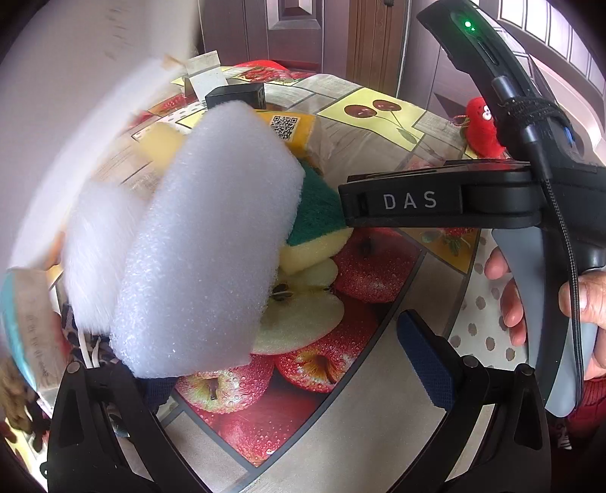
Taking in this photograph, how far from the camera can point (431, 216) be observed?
0.236 feet

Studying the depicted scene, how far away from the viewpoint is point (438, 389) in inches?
2.39

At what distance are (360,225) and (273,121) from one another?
0.272ft

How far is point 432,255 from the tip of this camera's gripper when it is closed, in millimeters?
90

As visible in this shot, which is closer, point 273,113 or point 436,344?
point 436,344

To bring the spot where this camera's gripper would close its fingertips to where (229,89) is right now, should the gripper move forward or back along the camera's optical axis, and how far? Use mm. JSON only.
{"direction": "forward", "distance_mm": 86}

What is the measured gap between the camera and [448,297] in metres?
0.115

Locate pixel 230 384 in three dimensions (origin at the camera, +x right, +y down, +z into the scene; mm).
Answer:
(-33, 64, 93)

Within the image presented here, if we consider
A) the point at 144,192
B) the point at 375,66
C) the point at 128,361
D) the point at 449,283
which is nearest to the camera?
the point at 128,361

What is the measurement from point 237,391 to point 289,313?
0.047 meters

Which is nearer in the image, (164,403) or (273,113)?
(164,403)

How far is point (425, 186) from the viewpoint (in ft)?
0.228

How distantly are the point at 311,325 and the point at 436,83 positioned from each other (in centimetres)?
56.6

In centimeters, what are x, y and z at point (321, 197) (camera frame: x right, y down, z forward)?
(1.1, -2.6, 11.6)

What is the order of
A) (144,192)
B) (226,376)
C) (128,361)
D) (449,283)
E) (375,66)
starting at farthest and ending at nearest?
(375,66)
(144,192)
(449,283)
(226,376)
(128,361)

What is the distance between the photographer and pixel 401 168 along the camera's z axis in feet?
0.581

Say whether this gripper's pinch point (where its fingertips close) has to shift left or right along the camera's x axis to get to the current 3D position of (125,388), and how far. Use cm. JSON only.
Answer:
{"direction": "left", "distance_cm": 5.4}

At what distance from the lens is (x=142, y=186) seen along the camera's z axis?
0.174 m

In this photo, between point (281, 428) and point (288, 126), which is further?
point (288, 126)

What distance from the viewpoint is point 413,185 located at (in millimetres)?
73

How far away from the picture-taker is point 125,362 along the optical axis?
0.055 m

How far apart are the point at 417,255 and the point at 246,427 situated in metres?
0.134

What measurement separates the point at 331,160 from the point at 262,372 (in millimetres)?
161

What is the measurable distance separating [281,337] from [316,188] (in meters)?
0.077

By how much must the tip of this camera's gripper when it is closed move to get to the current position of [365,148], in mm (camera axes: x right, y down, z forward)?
(60, -126, 63)

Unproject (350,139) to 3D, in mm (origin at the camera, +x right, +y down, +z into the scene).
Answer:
(48, -104, 202)

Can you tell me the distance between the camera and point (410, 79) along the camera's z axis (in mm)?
390
